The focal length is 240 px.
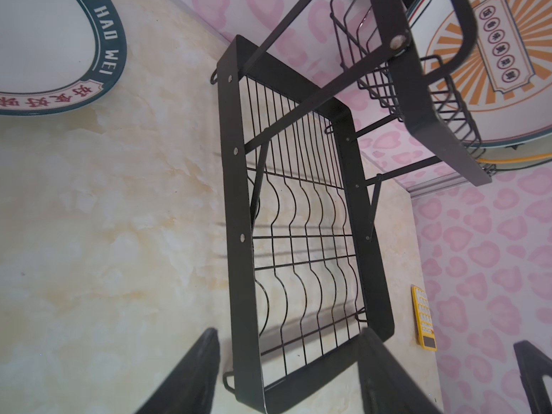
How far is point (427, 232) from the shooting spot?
783mm

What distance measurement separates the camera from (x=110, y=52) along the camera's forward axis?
0.259 metres

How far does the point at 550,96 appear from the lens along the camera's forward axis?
0.632 ft

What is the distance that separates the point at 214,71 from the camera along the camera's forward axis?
1.144 feet

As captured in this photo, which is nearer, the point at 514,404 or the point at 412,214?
the point at 514,404

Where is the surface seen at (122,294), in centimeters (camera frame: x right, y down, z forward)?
(-14.2, 7.6, 22.9)

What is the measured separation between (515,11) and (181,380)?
369 millimetres

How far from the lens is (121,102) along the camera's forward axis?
0.888 ft

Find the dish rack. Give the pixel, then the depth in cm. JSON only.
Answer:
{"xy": [238, 213], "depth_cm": 26.6}

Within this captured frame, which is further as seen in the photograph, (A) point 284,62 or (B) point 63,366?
(A) point 284,62

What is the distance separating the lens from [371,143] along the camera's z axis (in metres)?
0.645

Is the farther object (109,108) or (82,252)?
(109,108)

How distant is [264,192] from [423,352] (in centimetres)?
58.6

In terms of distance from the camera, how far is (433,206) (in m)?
0.791

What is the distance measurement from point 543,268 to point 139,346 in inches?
33.88

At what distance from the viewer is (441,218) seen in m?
0.761

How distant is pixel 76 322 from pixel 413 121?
0.291 metres

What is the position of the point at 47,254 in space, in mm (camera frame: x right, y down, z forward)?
(-186, 36, 204)
